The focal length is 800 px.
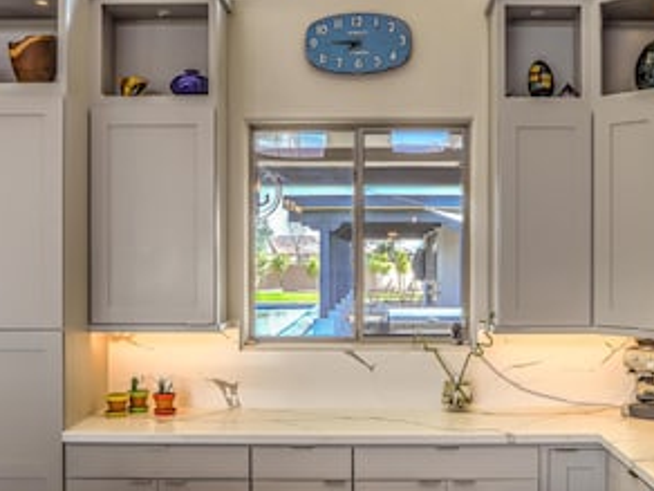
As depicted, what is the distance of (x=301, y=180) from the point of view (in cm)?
421

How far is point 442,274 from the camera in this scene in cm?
416

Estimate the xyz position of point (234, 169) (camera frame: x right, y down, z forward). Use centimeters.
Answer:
(-46, -38, 408)

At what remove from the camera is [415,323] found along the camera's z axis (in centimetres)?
415

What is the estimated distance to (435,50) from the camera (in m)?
4.02

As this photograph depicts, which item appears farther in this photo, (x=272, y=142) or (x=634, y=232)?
(x=272, y=142)

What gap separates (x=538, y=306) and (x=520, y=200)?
50cm

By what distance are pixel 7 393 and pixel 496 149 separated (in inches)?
94.8

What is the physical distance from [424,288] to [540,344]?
659 mm

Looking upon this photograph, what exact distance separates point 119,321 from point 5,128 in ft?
3.18

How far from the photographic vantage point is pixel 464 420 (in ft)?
12.2

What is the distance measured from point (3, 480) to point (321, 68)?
7.78 ft

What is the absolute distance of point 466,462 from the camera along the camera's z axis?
3438 millimetres

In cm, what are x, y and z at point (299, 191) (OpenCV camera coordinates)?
(-14, -28, 421)

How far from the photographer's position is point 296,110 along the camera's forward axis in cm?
408

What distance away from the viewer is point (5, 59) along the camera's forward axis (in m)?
4.07

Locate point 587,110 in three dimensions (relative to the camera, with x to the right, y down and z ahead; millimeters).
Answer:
(1210, -621, 3634)

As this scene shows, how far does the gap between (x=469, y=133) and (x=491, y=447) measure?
1594 mm

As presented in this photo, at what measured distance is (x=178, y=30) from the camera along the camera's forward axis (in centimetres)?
409

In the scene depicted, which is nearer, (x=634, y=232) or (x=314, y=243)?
(x=634, y=232)
